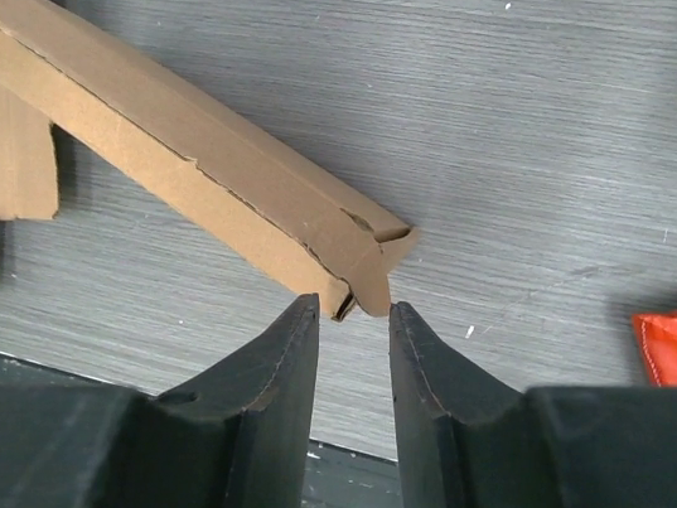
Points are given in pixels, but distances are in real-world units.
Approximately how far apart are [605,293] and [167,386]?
293 mm

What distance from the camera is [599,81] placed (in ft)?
0.891

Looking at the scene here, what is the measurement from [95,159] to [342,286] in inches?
10.05

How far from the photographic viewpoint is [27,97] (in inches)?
7.93

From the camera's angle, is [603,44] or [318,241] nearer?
[318,241]

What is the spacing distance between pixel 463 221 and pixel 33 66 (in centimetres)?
22.4

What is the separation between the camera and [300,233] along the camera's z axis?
0.168 metres

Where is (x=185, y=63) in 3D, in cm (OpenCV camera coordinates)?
(-9.9, -12.3, 32.2)

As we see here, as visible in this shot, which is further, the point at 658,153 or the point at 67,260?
the point at 67,260

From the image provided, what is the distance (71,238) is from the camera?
1.159ft

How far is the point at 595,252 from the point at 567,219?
2.5 centimetres

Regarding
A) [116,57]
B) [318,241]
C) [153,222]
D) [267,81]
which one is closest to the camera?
[318,241]

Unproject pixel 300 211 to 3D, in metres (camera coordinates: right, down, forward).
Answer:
(-0.013, -0.015, 0.172)

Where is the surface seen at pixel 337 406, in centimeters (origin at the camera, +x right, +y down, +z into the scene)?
(-0.1, 10.0, 32.5)

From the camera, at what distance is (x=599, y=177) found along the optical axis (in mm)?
277

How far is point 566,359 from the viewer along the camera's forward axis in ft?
0.954

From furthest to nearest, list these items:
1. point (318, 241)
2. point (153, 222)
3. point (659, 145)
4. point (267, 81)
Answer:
point (153, 222)
point (267, 81)
point (659, 145)
point (318, 241)

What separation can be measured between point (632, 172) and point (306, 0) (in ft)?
0.717

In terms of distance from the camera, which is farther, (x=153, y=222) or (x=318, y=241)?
(x=153, y=222)

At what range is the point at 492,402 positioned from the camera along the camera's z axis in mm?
74

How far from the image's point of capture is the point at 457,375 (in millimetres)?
88

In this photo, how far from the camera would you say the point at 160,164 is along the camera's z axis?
7.11 inches

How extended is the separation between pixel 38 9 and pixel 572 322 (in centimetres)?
30.7
